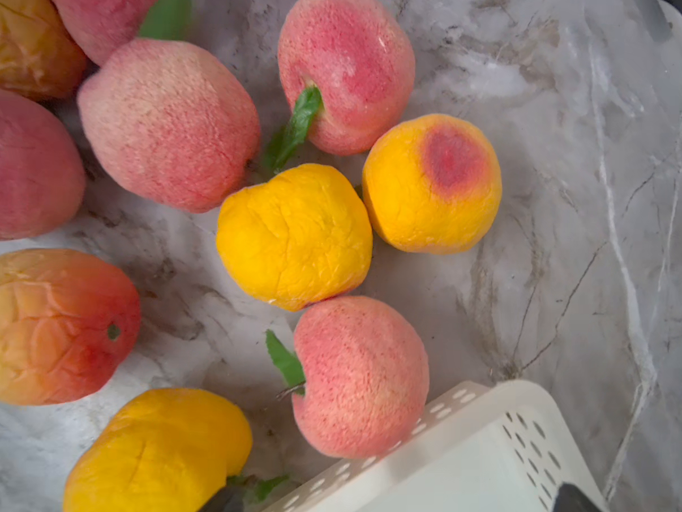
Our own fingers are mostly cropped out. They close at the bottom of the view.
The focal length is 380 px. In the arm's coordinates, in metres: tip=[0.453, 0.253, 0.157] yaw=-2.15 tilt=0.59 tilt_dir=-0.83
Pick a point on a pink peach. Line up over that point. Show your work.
Pink peach: pixel (360, 375)
Where the gripper would land: (373, 433)
Gap right in the image ≈ -0.007 m
Gap up in the image ≈ 0.024 m
Image right, in the arm's axes = (cos(yaw), sin(yaw)) = (cos(-2.15), sin(-2.15)) = (-0.547, -0.837)
Image up, in the arm's axes = (-sin(yaw), cos(yaw)) = (0.837, -0.547)
Move = gap right * image right + gap up * image up = -0.007 * (-0.547, -0.837) + 0.024 * (0.837, -0.547) = (0.024, -0.007) m
Target = tip + move = (0.453, 0.253) + (0.024, -0.007) = (0.477, 0.246) m
Distance to move = sqrt(0.024^2 + (-0.007)^2) = 0.025 m
Lined up before the move (within 0.02 m)? 0.025 >= 0.02, so no
